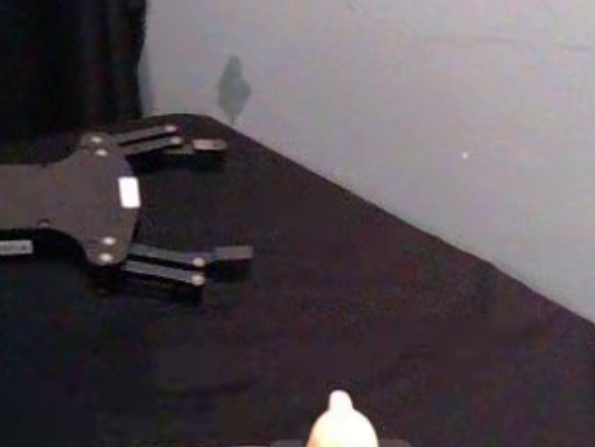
- The spot at pixel (135, 6) is how far from the camera?
- That's 93.3 cm.
- Where along the depth axis is the spot at pixel (294, 406), counting from the camera?
- It's roughly 42.6 cm from the lens.
- Please report the distance between the lens and the spot at pixel (182, 296).
- 34.7 cm, roughly.
- is the spot at pixel (558, 394) closer than 20 cm to the camera
- No.
